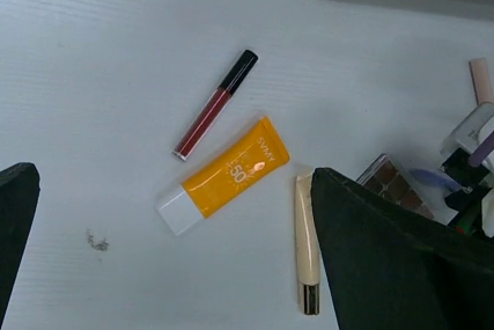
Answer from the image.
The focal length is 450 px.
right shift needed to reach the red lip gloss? yes
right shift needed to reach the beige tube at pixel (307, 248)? yes
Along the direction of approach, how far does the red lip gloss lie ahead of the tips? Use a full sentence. Projected onto the approach axis, the distance from the fingertips to the red lip gloss comes to 16.7 cm.
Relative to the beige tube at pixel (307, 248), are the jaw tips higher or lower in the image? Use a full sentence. The jaw tips are higher in the image.
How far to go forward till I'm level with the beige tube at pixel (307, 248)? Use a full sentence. The approach-axis offset between the TCP and the beige tube at pixel (307, 248) is 8.1 cm.
